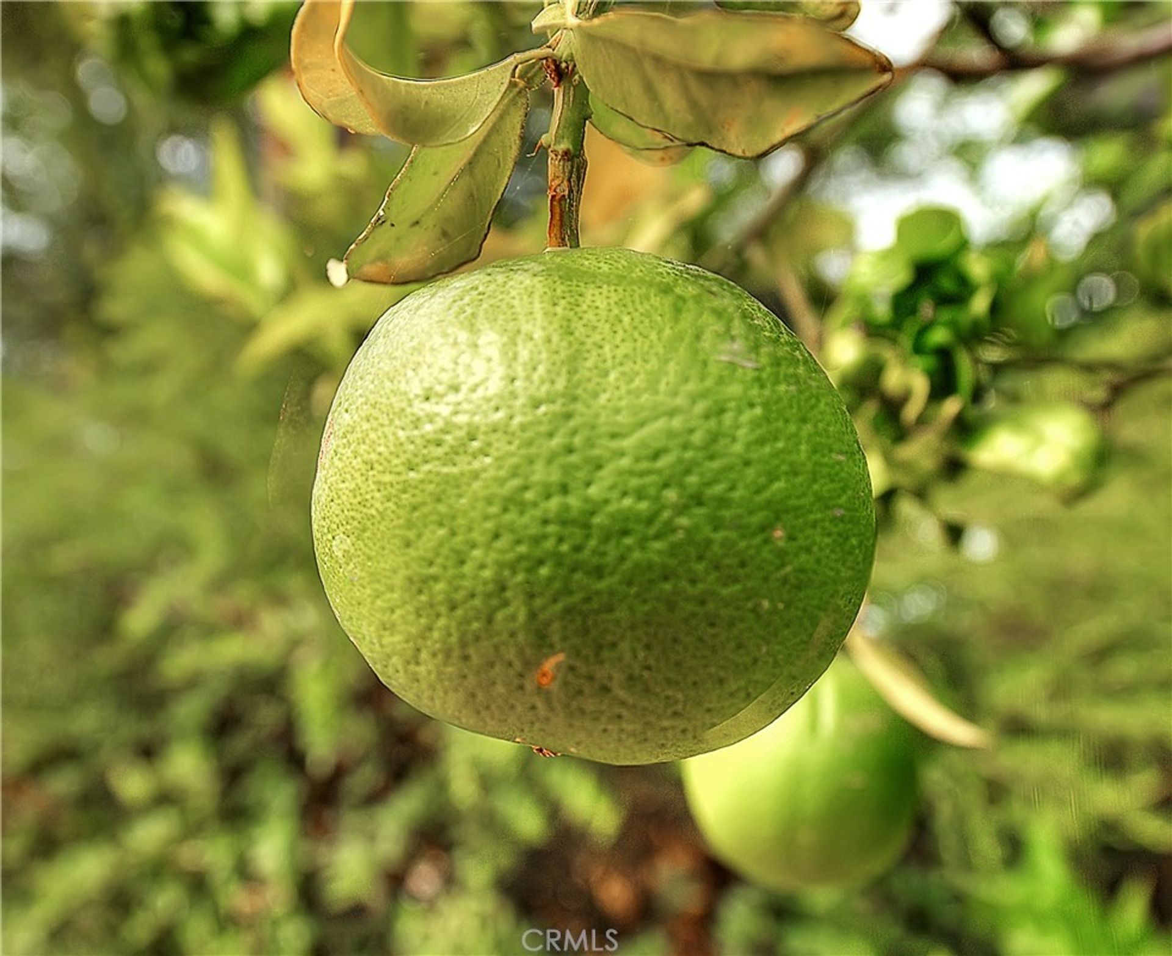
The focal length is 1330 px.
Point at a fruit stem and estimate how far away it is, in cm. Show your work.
Location: (566, 150)
Edge pixels: (564, 246), (569, 61)
Size in pixels = √((569 - 564)² + (246 - 61)²) = 185 px
True size ≈ 2.5 cm
Distance = focal length × true size / size in pixels = 1330 × 2.5 / 185 = 18.0 cm
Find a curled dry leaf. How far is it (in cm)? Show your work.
Location: (721, 74)
Edge pixels: (535, 25), (890, 81)
Size in pixels = √((890 - 535)² + (81 - 25)²) = 359 px
True size ≈ 4.3 cm
Distance = focal length × true size / size in pixels = 1330 × 4.3 / 359 = 15.9 cm
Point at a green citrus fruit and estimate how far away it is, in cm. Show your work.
Location: (594, 506)
Edge pixels: (322, 441), (866, 577)
Size in pixels = √((866 - 322)² + (577 - 441)²) = 561 px
True size ≈ 7.0 cm
Distance = focal length × true size / size in pixels = 1330 × 7.0 / 561 = 16.6 cm
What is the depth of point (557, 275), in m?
0.17
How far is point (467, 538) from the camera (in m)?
0.16
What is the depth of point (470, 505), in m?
0.17
